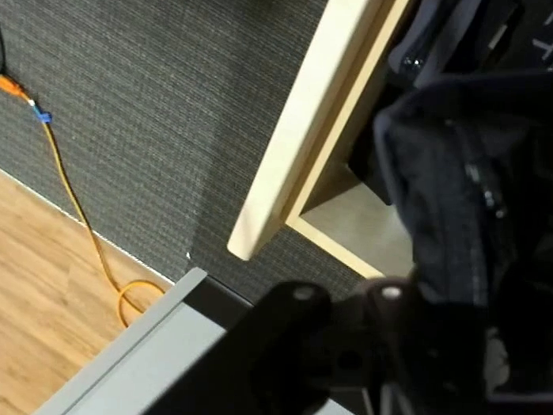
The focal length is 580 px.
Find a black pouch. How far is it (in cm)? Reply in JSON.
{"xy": [483, 181], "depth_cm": 10.8}
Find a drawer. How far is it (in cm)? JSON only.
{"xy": [307, 195], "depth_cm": 39.2}
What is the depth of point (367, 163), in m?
0.444
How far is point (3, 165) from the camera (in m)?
1.563
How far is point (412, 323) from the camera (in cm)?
11.3
